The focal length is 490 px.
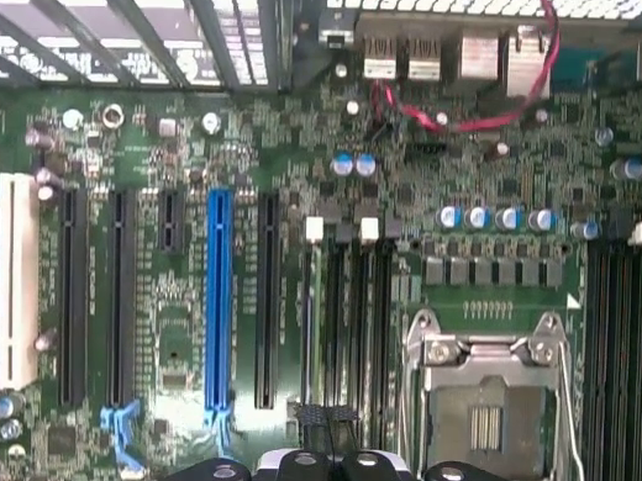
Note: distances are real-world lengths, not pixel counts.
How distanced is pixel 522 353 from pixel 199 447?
0.480 ft

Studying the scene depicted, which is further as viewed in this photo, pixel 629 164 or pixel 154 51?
pixel 629 164

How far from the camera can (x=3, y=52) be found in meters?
0.163

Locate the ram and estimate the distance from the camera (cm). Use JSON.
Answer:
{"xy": [306, 307], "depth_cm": 21.0}

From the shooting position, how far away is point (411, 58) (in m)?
0.196

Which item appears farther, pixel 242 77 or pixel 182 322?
pixel 182 322

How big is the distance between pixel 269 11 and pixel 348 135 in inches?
3.44

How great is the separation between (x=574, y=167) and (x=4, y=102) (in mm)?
250

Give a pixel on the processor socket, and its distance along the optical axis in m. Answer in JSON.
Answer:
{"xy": [488, 411], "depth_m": 0.215}

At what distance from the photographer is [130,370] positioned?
20.4 cm

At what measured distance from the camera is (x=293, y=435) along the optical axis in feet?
0.691

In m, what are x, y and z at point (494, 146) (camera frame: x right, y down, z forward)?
(0.073, -0.040, 0.207)

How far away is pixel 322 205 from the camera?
210 mm

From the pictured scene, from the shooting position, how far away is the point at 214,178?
0.680 ft

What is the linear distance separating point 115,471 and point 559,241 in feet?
0.721

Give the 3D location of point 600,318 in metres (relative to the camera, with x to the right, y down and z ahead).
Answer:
(0.123, 0.035, 0.218)

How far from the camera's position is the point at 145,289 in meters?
0.206

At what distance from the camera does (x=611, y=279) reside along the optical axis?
0.218 m

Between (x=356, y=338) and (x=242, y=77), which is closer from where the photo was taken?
(x=242, y=77)
